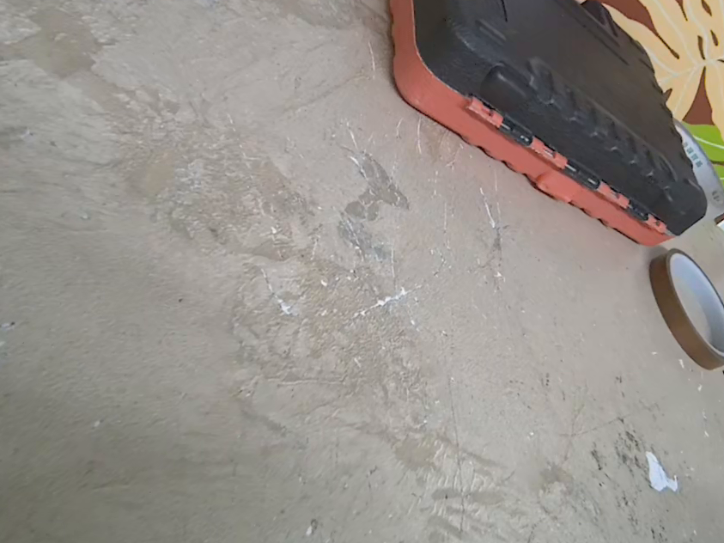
farther target (point x=237, y=22, point x=684, y=168) ... point x=684, y=168
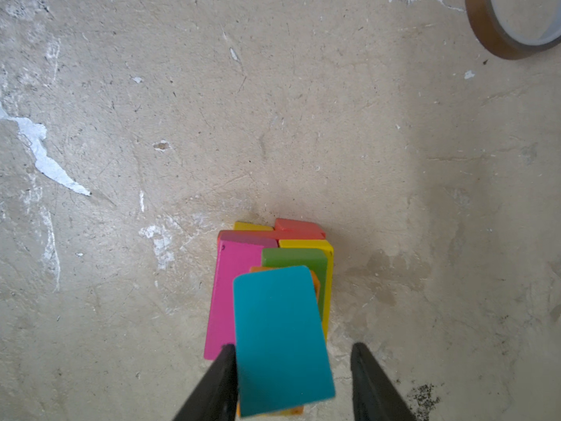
farther target (point x=205, y=125, point x=263, y=255) ... point x=205, y=125
